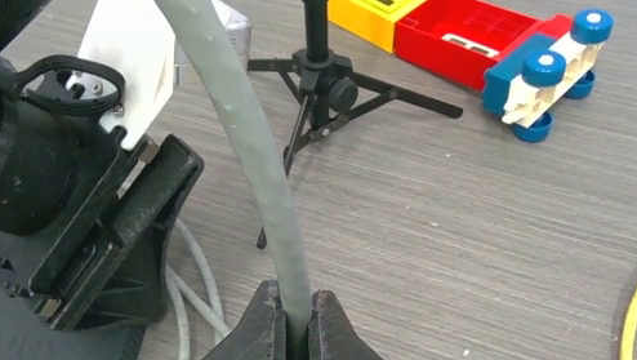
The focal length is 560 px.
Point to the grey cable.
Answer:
[250, 137]

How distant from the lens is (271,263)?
0.353m

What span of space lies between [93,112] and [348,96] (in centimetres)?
17.6

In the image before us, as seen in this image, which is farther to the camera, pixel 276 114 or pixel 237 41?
pixel 276 114

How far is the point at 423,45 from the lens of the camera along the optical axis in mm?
454

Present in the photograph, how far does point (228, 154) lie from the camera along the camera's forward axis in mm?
416

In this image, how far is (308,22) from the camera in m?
0.343

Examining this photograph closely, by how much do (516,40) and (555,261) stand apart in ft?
0.559

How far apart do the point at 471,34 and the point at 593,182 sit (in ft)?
0.517

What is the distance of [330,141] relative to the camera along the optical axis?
1.383 ft

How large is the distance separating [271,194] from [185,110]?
372mm

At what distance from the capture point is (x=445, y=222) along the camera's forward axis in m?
0.369

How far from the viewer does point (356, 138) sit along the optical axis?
42.2cm

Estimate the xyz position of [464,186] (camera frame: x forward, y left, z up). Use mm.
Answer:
(389, -102, -5)

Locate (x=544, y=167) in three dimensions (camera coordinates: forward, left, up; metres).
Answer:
(0.399, -0.161, 0.009)

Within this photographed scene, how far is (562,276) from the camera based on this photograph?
0.341 m

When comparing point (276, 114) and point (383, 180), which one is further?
point (276, 114)

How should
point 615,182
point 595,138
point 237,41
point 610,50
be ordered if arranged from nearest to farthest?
point 237,41
point 615,182
point 595,138
point 610,50
